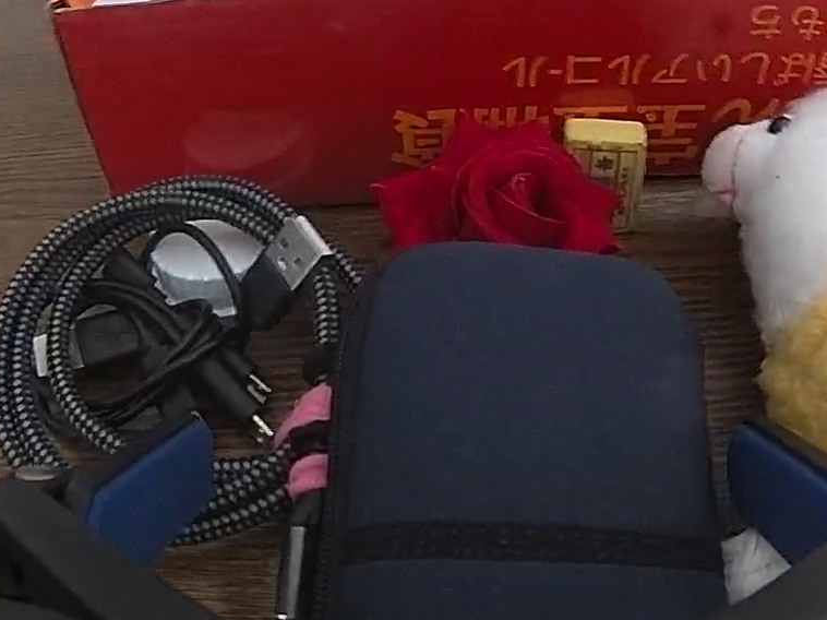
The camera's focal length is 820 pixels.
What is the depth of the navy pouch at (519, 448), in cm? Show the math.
Physical size ≈ 6.6 cm
Opposite edges: (332, 442), (709, 456)
Size in the image = √((709 - 332)² + (456 - 442)²) = 377 px
Distance from the camera = focal length × physical size / size in the image = 820 × 6.6 / 377 = 14.4 cm
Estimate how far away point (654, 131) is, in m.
0.221
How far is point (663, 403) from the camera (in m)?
0.138
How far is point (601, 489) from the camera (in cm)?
12.5
